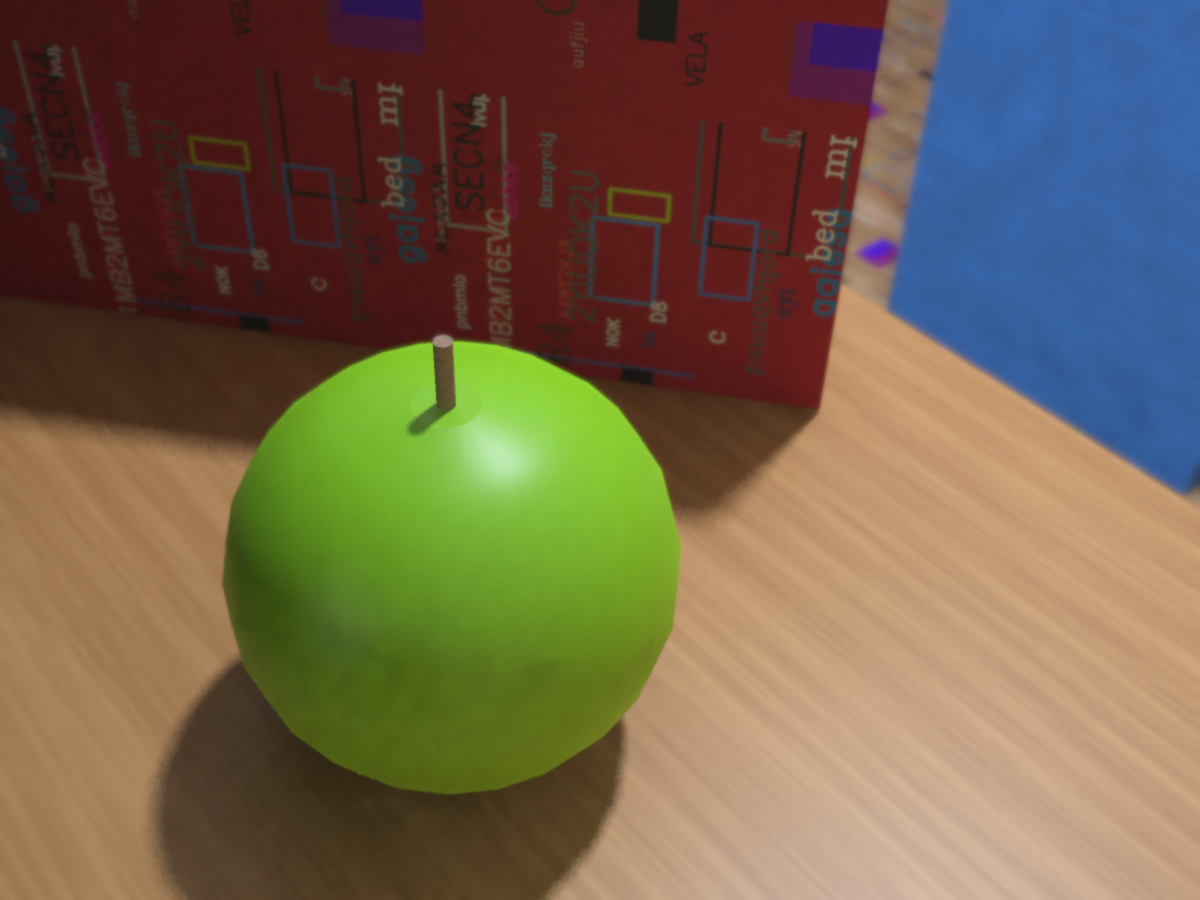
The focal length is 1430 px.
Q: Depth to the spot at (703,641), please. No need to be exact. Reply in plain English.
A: Looking through the camera, the spot at (703,641) is about 231 millimeters away.
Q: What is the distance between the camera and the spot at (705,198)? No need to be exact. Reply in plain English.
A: The camera sees the spot at (705,198) at a depth of 249 millimeters.
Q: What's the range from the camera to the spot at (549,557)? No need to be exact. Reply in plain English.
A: The distance from the camera to the spot at (549,557) comes out to 175 millimeters.
